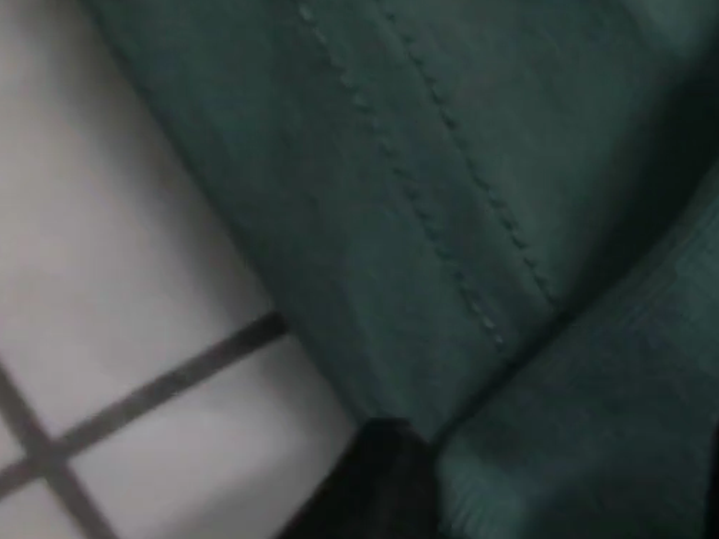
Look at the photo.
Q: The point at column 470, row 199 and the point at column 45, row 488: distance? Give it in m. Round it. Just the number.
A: 0.05
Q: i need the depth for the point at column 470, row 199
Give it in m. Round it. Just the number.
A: 0.12
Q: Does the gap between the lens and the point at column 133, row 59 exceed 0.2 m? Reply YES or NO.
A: NO.
